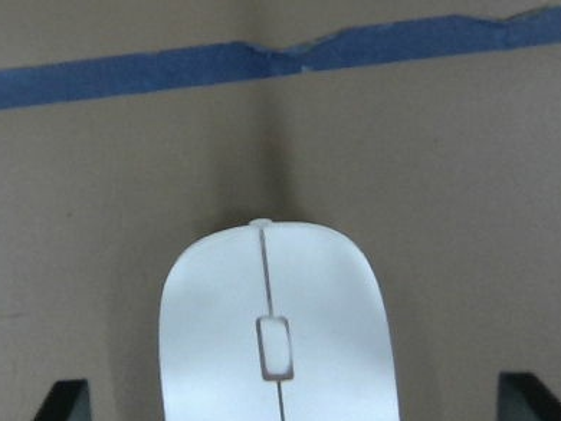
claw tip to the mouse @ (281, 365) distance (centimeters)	0.6
